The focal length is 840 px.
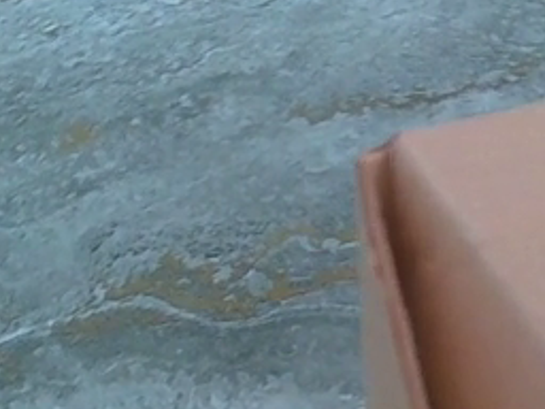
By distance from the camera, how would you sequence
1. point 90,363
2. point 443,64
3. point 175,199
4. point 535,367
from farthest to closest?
point 443,64 > point 175,199 > point 90,363 > point 535,367

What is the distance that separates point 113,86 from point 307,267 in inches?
2.32

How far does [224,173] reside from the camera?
17.8cm

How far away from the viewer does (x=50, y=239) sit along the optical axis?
167 millimetres

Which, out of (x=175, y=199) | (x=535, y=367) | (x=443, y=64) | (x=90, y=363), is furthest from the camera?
(x=443, y=64)

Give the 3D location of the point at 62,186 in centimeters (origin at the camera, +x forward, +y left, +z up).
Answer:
(17.3, 4.1, 0.3)

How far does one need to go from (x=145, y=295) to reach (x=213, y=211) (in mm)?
22

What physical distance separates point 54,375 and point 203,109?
2.58 inches

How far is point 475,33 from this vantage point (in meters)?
0.20

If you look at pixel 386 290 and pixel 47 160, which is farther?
pixel 47 160

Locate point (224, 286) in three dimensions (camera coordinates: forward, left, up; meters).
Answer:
(0.163, 0.009, -0.016)

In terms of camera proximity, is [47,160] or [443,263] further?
[47,160]

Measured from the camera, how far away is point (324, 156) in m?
0.18

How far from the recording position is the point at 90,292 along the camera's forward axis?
0.16 metres

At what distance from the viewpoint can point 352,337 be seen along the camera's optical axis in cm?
15.9

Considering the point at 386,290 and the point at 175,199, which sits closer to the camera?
the point at 386,290

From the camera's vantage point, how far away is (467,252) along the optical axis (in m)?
0.06

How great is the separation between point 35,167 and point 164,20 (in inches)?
1.88

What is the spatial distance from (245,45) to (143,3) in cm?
2.6

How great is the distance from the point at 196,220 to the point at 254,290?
19 mm

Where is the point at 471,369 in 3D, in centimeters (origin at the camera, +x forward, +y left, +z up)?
(6.0, -1.5, -1.2)

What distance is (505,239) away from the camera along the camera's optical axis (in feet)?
0.20

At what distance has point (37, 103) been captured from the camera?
18.4cm
